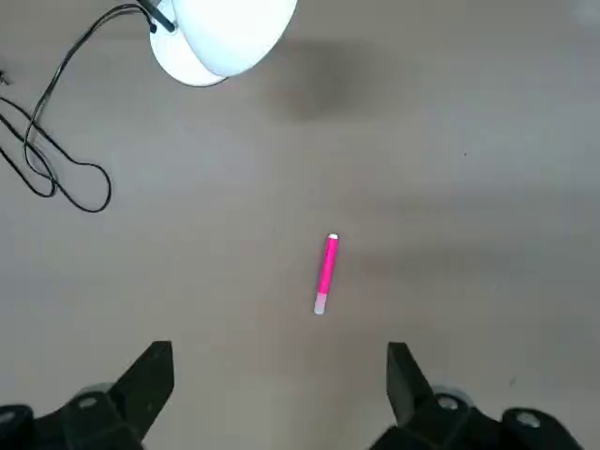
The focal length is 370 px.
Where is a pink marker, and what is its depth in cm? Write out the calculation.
Position in the image: (325, 275)
Opposite edges: (318, 314), (334, 233)
Span in the image = sqrt((334 - 318)^2 + (314 - 233)^2) = 83 px
Physical span: about 13.6 cm
Distance from the camera = focal length * physical span / span in the image = 370 * 13.6 / 83 = 60.6 cm
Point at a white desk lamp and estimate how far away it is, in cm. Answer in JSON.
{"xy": [226, 37], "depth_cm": 27.8}
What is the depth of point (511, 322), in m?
0.605
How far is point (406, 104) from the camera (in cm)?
55.6
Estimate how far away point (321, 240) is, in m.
0.584
